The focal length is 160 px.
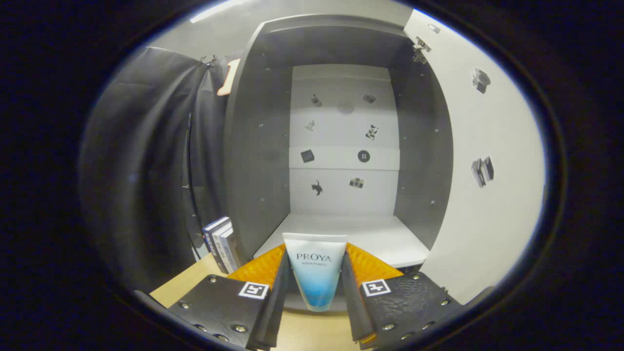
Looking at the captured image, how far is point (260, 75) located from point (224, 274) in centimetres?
76.9

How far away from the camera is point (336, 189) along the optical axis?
1.628ft

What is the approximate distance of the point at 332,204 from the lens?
502 millimetres

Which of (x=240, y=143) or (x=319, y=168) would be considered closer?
(x=240, y=143)

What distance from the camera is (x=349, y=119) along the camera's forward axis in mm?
468

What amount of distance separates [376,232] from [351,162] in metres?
0.250

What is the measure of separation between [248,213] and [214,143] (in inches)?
24.59

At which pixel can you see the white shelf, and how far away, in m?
(390,243), 0.296 m

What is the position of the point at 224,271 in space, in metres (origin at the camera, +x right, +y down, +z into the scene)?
(-0.367, 0.418, 0.469)

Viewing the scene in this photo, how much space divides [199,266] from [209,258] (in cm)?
8.9

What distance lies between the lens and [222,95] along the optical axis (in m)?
0.601

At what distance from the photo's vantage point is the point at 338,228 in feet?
1.289

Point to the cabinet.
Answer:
[263,146]

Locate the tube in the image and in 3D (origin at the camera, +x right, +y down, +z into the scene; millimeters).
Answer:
(316, 273), at (0, 90, 117)

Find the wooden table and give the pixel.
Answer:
[195,282]

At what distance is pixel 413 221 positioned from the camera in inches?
13.11

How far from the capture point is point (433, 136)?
247 millimetres

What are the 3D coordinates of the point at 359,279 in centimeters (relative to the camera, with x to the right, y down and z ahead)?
(2.6, 6.8, 7.7)

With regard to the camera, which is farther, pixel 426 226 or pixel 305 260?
pixel 426 226

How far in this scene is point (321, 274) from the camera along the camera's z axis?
0.382ft

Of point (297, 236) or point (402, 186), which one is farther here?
point (402, 186)
